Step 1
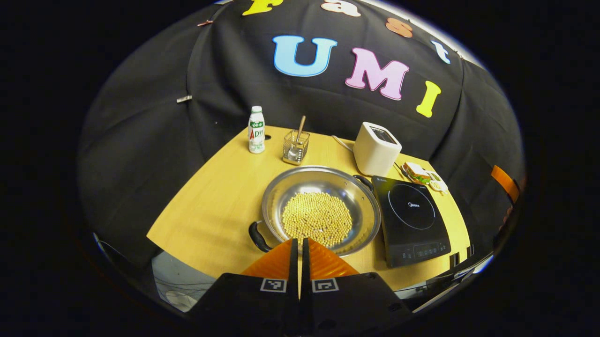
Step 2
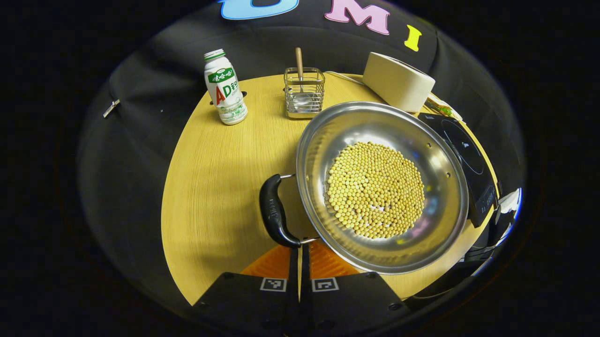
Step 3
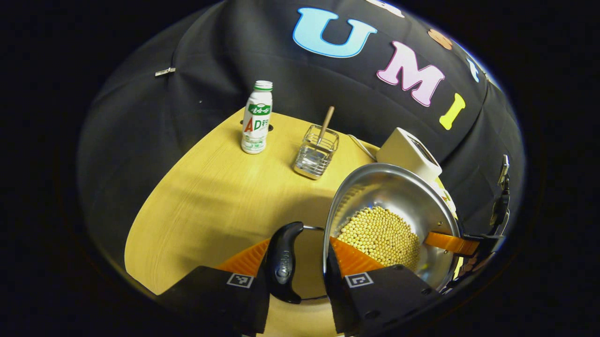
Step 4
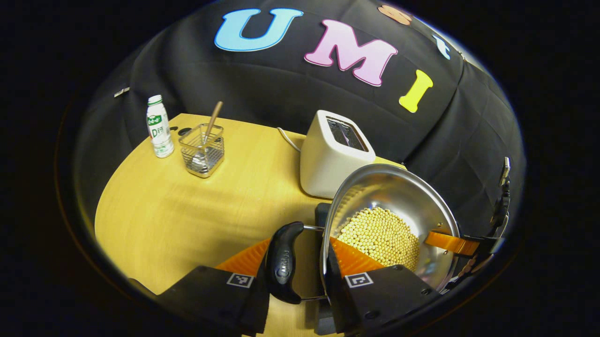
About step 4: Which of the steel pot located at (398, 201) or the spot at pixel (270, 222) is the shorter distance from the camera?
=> the steel pot located at (398, 201)
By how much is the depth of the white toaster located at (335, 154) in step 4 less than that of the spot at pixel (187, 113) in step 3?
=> 236 millimetres
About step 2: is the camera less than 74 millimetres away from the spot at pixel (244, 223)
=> no
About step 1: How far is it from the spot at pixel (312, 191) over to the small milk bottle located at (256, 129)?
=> 318 millimetres
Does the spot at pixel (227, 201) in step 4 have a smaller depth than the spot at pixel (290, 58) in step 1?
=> yes
